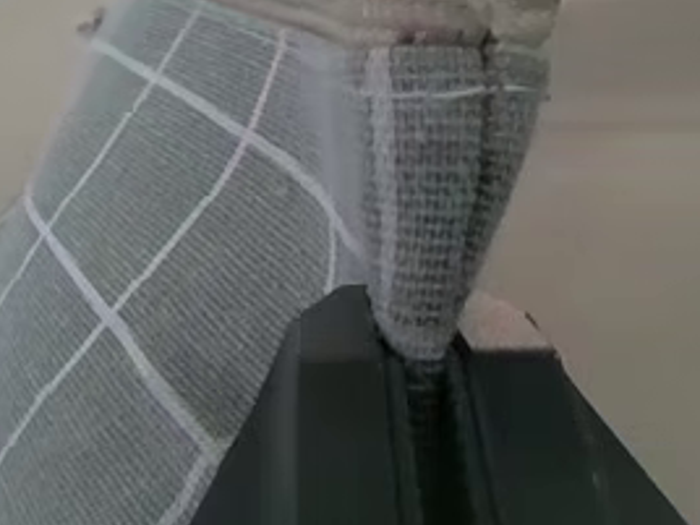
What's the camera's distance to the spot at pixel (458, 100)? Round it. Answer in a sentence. The depth of the spot at pixel (458, 100) is 7 cm.
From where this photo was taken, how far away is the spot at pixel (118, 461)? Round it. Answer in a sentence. In camera coordinates, the spot at pixel (118, 461) has a depth of 15 cm.
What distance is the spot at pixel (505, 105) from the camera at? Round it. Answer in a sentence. The spot at pixel (505, 105) sits 7 cm from the camera.
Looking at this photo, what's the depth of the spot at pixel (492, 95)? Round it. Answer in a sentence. The spot at pixel (492, 95) appears at a camera distance of 7 cm.
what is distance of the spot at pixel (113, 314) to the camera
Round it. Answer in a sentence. Along the camera's viewing axis, the spot at pixel (113, 314) is 16 cm out.
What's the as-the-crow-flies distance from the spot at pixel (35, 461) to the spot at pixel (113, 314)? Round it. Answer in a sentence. Measured point to point, the spot at pixel (35, 461) and the spot at pixel (113, 314) are 3 cm apart.
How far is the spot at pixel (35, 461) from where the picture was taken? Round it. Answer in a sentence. The camera's distance to the spot at pixel (35, 461) comes out to 17 cm.
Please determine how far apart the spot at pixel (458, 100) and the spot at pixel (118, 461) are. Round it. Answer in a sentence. The distance of the spot at pixel (458, 100) from the spot at pixel (118, 461) is about 9 cm.
